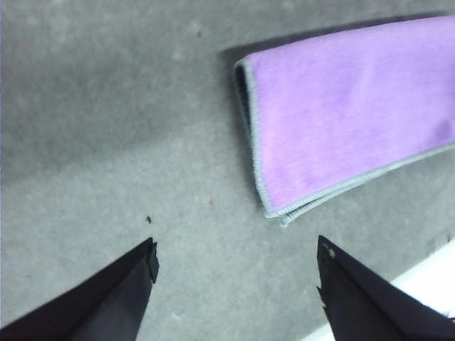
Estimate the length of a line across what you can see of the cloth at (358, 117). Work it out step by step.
True size ≈ 12.3 cm
Opposite edges: (341, 31), (371, 179)
Size in pixels = √((371 - 341)² + (179 - 31)²) = 151 px
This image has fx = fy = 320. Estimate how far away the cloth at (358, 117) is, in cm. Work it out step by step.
Distance = focal length · true size / size in pixels = 320 · 12.3 / 151 = 26.1 cm
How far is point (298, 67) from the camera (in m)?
0.220
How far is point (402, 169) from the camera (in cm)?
30.9
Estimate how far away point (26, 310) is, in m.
0.189
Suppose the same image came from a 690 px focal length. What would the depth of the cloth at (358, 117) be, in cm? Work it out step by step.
Distance = focal length · true size / size in pixels = 690 · 12.3 / 151 = 56.2 cm
